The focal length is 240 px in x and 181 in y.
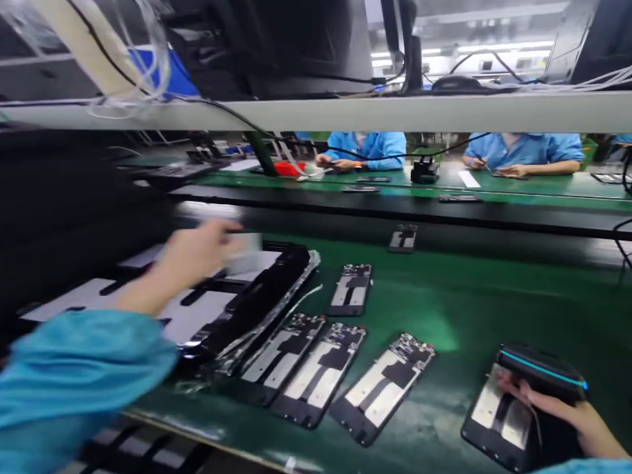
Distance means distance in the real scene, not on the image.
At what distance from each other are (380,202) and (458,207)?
1.206ft

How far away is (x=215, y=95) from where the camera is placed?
0.503 metres

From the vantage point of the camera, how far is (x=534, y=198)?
0.775m

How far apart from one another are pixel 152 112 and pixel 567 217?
3.958 feet

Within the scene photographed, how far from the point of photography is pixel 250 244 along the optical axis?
1.536ft

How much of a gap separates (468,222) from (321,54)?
2.181 feet

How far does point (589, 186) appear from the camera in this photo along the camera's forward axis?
0.716m

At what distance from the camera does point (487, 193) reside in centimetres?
83.5

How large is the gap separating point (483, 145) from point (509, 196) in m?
0.555

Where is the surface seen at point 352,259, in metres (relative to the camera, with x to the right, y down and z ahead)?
(0.093, 0.077, 0.644)

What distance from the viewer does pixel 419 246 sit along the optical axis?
61.9cm

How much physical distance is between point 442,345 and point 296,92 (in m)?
0.695

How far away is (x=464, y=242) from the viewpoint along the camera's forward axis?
0.589 metres

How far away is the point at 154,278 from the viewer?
386mm

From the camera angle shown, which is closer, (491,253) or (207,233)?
(207,233)

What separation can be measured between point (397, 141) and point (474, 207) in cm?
71.9

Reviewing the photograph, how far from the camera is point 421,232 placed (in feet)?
2.219

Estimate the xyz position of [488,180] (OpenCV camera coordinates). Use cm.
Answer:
(77.9, -35.1, 93.1)

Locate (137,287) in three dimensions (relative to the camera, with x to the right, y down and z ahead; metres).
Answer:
(-0.192, 0.075, 0.384)
